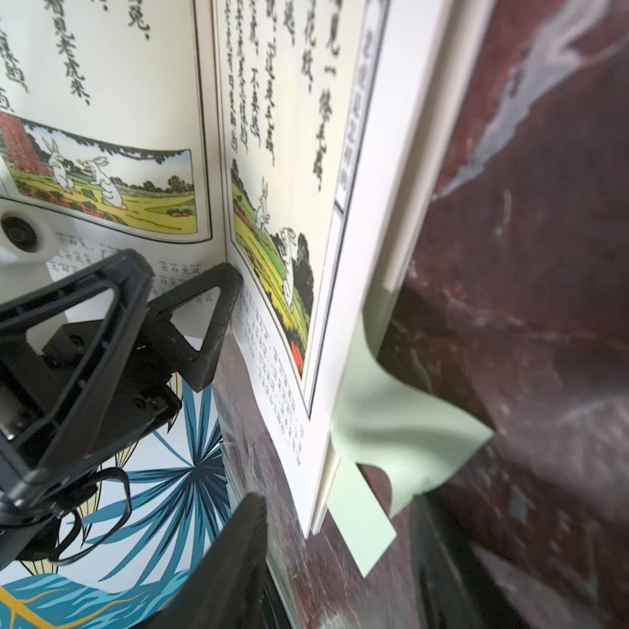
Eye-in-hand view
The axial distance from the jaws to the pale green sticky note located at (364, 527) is 24 millimetres.
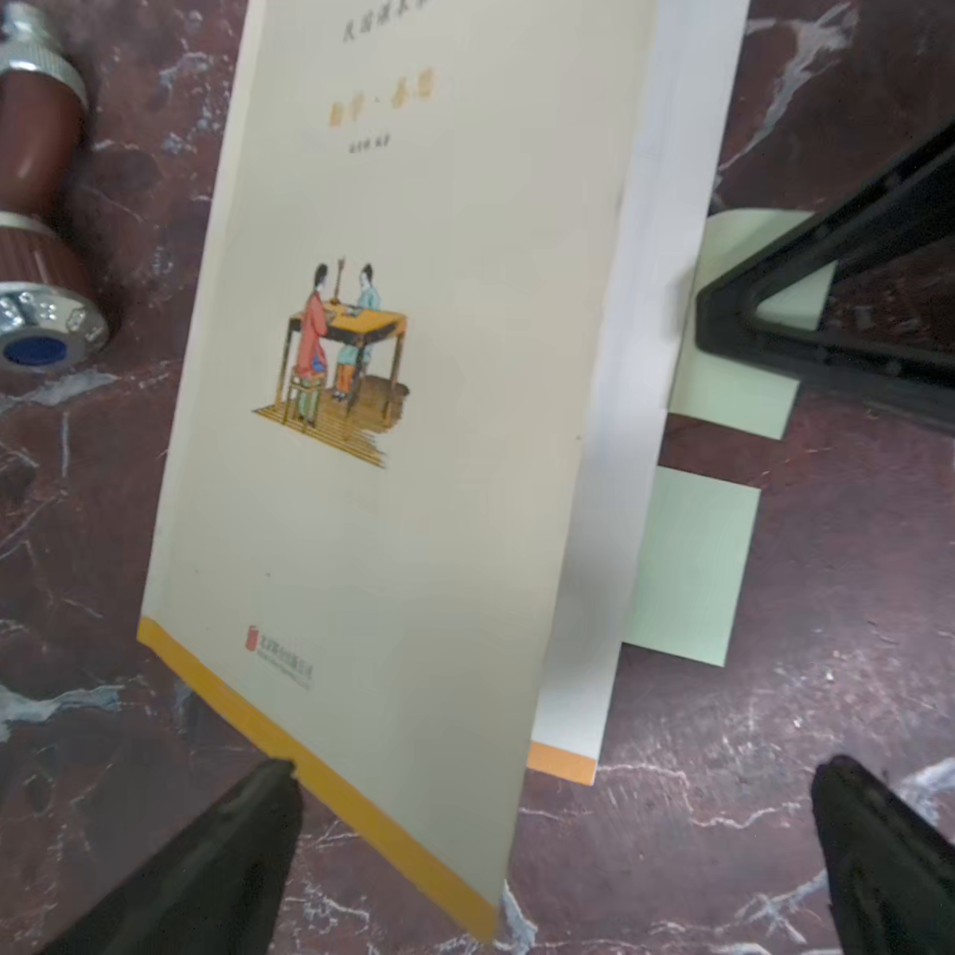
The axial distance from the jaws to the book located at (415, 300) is 75 millimetres.
